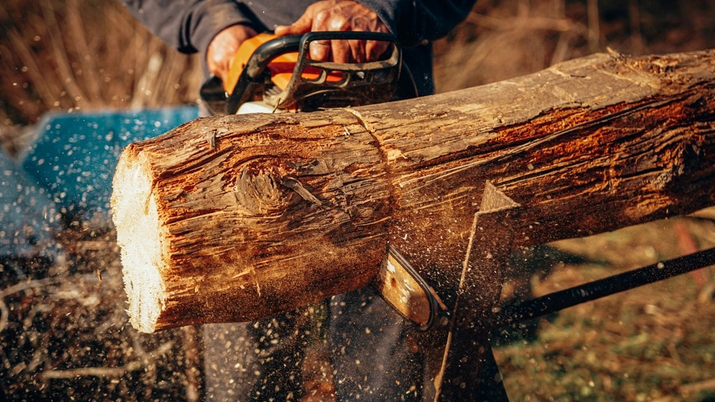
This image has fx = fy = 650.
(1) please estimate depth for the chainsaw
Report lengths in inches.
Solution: The chainsaw appears at a camera distance of 37 inches.
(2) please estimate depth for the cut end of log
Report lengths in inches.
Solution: The cut end of log appears at a camera distance of 31 inches.
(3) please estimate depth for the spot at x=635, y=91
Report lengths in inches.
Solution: The spot at x=635, y=91 appears at a camera distance of 38 inches.
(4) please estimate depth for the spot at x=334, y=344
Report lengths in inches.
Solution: The spot at x=334, y=344 appears at a camera distance of 40 inches.
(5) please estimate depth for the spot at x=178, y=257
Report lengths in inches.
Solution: The spot at x=178, y=257 appears at a camera distance of 29 inches.
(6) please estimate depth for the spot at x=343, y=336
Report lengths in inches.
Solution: The spot at x=343, y=336 appears at a camera distance of 40 inches.
